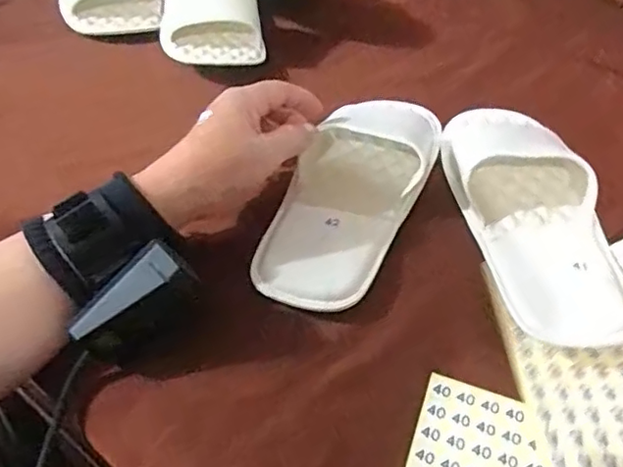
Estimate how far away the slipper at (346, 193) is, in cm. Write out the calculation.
Edge pixels: (399, 101), (291, 307)
Actual size parallel to the image plane ≈ 17.3 cm
Size in pixels = sqrt((399 - 291)^2 + (307 - 101)^2) = 233 px
Focal length ≈ 610 px
Depth = focal length * actual size / size in pixels = 610 * 17.3 / 233 = 45.3 cm
